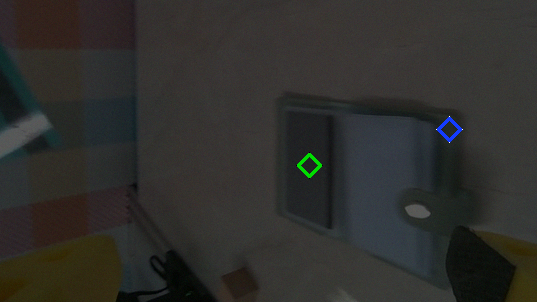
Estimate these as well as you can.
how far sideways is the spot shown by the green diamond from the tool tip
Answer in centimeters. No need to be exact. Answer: Close to 2cm right.
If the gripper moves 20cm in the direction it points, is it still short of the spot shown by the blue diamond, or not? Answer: No
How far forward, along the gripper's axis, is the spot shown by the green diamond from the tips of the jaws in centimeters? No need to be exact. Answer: Around 18cm forward.
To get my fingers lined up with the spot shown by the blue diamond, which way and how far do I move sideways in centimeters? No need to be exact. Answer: Roughly 9cm right.
